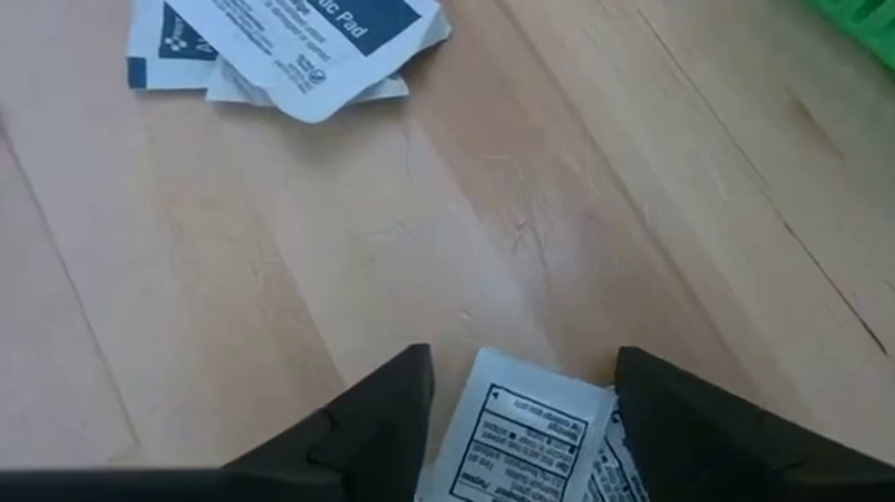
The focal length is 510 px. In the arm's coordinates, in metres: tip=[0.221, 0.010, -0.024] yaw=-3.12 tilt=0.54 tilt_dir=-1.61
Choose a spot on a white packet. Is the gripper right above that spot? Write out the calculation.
White packet: at (523, 442)
Going straight down, the gripper lands at: (523, 362)
Gap right in the image ≈ 0.001 m
Gap up in the image ≈ -0.017 m
Image right, in the arm's axes = (cos(yaw), sin(yaw)) = (cos(-3.12), sin(-3.12)) = (-1.000, -0.022)
Image up, in the arm's axes = (-sin(yaw), cos(yaw)) = (0.022, -1.000)
Move = gap right × image right + gap up × image up = 0.001 × (-1.000, -0.022) + (-0.017) × (0.022, -1.000) = (-0.001, 0.017) m
Goal = tip + move = (0.221, 0.010) + (-0.001, 0.017) = (0.220, 0.027) m
Distance to move = √((-0.001)² + 0.017²) = 0.017 m
Lined up (within 0.02 m)? 0.017 < 0.02, so yes
